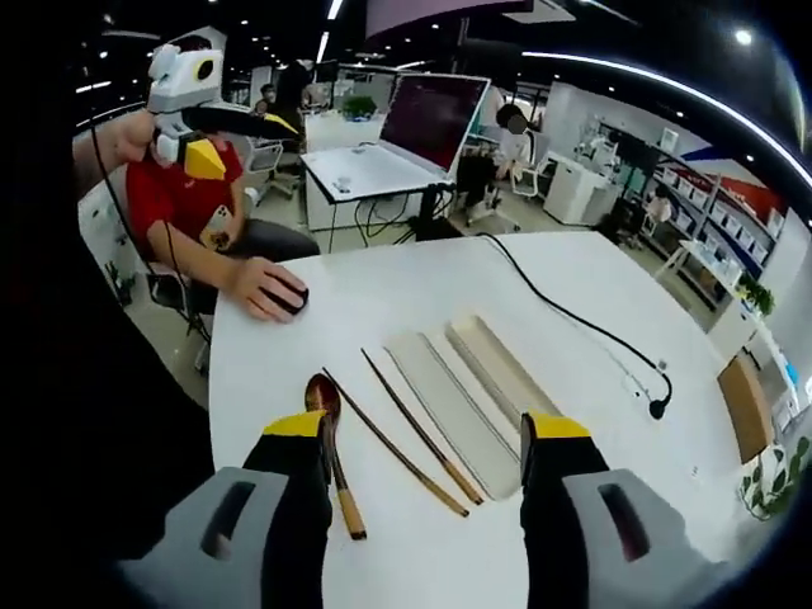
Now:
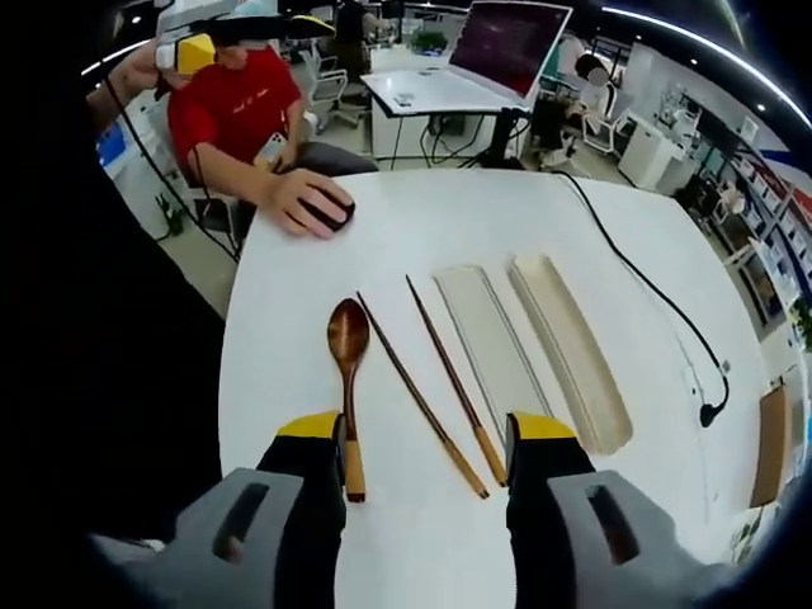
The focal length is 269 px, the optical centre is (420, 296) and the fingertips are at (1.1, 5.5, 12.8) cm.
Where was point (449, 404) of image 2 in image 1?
[417, 448]
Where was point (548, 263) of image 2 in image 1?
[479, 321]
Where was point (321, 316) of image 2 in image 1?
[295, 390]
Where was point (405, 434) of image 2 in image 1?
[386, 477]
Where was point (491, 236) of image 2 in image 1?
[429, 304]
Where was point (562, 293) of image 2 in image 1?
[494, 344]
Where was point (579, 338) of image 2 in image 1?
[515, 377]
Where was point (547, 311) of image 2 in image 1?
[484, 360]
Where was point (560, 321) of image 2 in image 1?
[496, 366]
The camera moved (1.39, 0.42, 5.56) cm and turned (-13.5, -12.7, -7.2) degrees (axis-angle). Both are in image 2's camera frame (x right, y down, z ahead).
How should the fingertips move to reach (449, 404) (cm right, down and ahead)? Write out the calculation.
In image 1: (417, 448)
Lens distortion: too large to triangulate
Depth: about 22.1 cm
Right of the camera: about 2.5 cm
Down from the camera: about 9.4 cm
Offset = (right, down, depth) - fingertips = (2.5, 9.4, 22.1) - (1.1, 5.5, 12.8) = (1.4, 3.9, 9.3) cm
Between the fingers? no
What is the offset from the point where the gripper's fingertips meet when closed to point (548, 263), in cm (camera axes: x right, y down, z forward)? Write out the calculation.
In image 1: (479, 321)
Lens distortion: small
With the camera's turn undone = (479, 321) rotated by (13.5, 12.7, 7.2) degrees = (546, 268)
Parallax in y = 268 - 263 = 5 px, too small to triangulate
Depth: about 29.2 cm
Right of the camera: about 15.3 cm
Down from the camera: about -4.0 cm
Offset = (right, down, depth) - fingertips = (15.3, -4.0, 29.2) - (1.1, 5.5, 12.8) = (14.2, -9.5, 16.4) cm
Between the fingers? no
